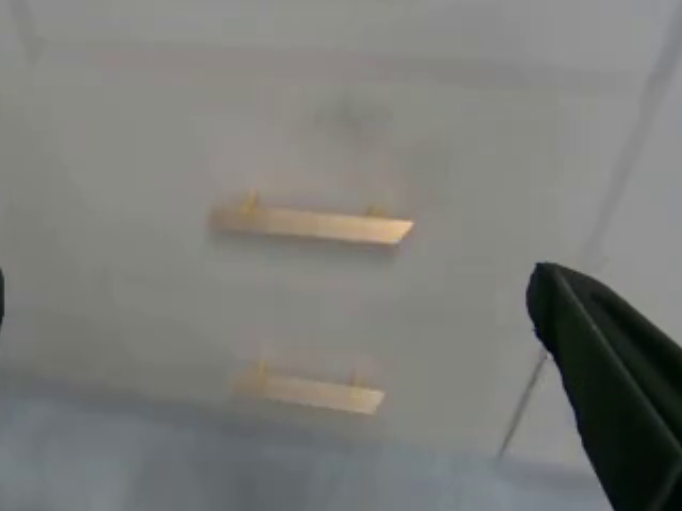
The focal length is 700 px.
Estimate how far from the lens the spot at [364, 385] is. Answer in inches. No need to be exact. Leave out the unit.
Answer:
26
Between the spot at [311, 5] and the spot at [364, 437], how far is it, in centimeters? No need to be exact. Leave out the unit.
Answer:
46
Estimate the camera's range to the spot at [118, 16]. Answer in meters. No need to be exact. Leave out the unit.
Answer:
0.44
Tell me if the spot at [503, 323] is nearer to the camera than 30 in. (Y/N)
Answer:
Y
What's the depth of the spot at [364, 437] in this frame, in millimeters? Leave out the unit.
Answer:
740
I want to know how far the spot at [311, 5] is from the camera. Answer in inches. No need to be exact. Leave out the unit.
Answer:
17
